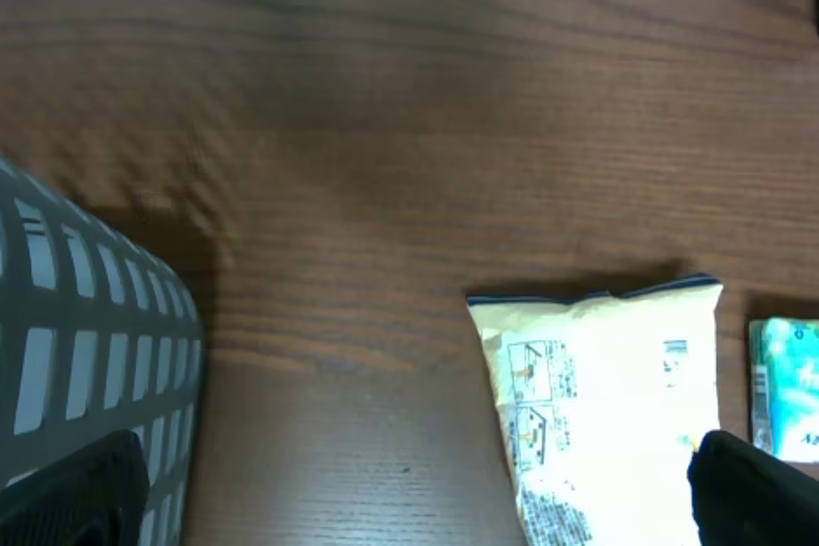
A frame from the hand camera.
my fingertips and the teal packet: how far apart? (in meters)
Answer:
Around 0.29 m, I'd say.
